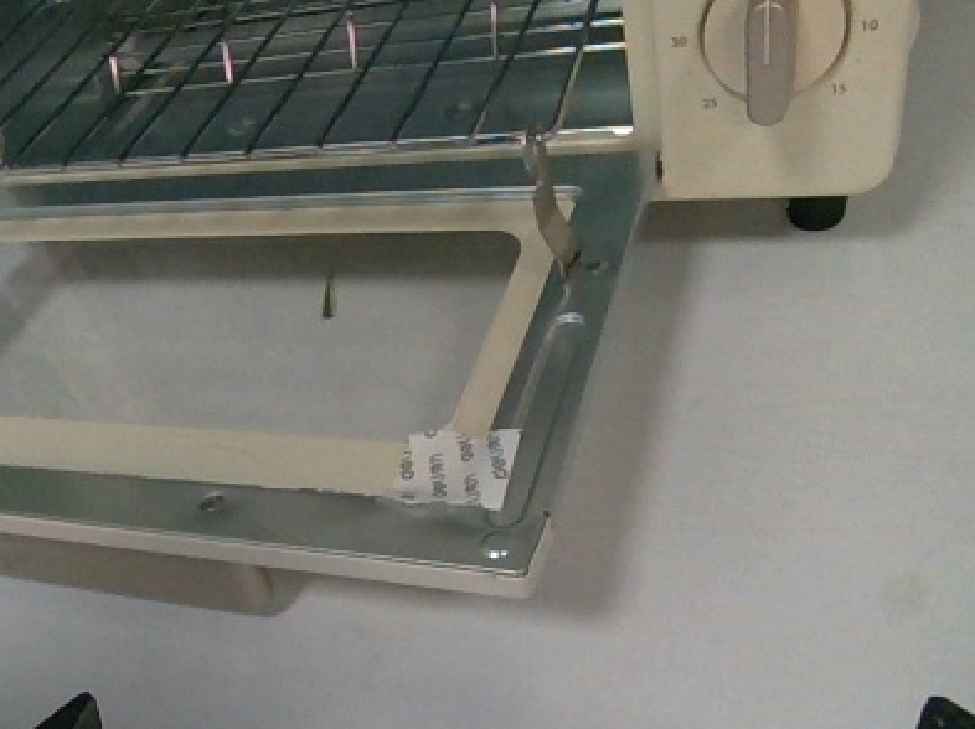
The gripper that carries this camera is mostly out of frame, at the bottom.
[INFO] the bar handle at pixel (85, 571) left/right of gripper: Left
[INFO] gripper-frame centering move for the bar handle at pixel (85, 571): Left: 10.3 centimeters; down: 9.4 centimeters
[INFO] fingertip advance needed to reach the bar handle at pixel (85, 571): 16.5 centimeters
